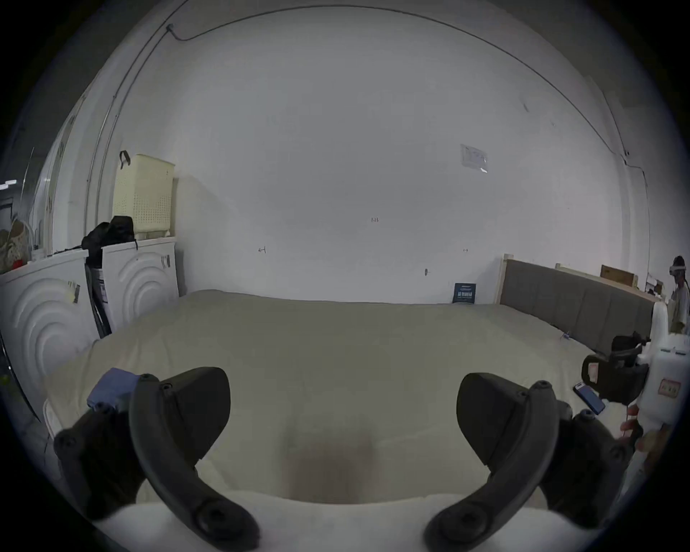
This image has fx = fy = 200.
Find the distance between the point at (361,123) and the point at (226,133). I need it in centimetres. 86.2 centimetres
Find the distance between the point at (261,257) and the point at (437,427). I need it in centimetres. 113.8 centimetres
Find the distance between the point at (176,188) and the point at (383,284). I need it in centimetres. 155.9 centimetres
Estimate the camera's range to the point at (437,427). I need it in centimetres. 31.5 centimetres
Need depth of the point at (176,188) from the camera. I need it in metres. 1.008 metres
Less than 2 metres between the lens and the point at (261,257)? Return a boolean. true
